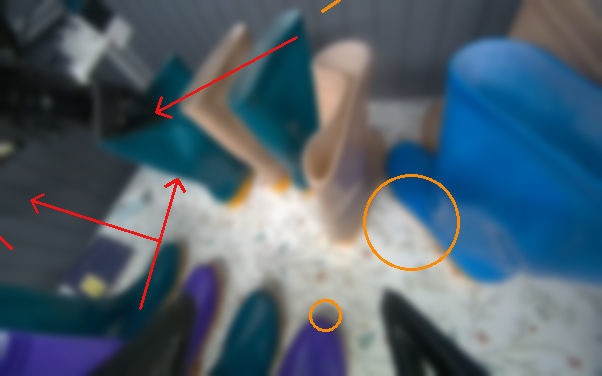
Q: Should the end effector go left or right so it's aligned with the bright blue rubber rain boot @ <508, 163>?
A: Compared with the jaws, the bright blue rubber rain boot @ <508, 163> is off to the right.
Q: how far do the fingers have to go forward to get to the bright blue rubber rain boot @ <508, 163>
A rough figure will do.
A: For the fingertips to be even with the bright blue rubber rain boot @ <508, 163>, the arm must advance 8 centimetres.
